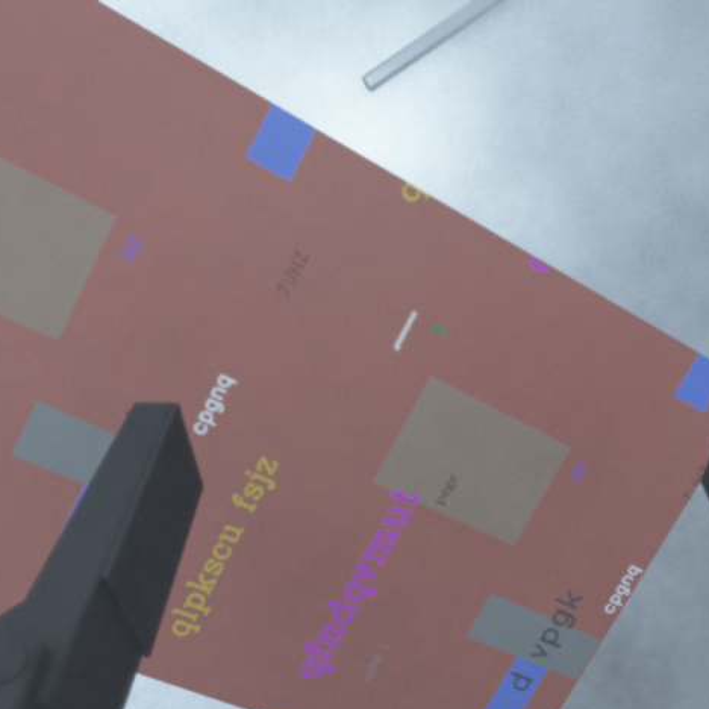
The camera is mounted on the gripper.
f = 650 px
Please estimate how far the book lies ahead of the gripper tips along its pointing axis. Tell me briefly.
3.3 cm along the approach axis.
side-to-side offset of the book from fingertips
Reply in plain English.
3.4 cm to the left to line up with the book.
Is the driver bit positioned less than 26 cm from the arm's fingertips? Answer yes or no.
yes
To grab the point at x=311, y=35, do I steer left or right? Tell me briefly.
My answer: left.
If we only count the gripper's forward direction, how far is the point at x=684, y=90 from the fingertips? Answer in a sentence.
The point at x=684, y=90 is 11.2 cm ahead.
So is the point at x=137, y=37 left of the fingers, or right of them? Tell me briefly.
Left, no doubt.
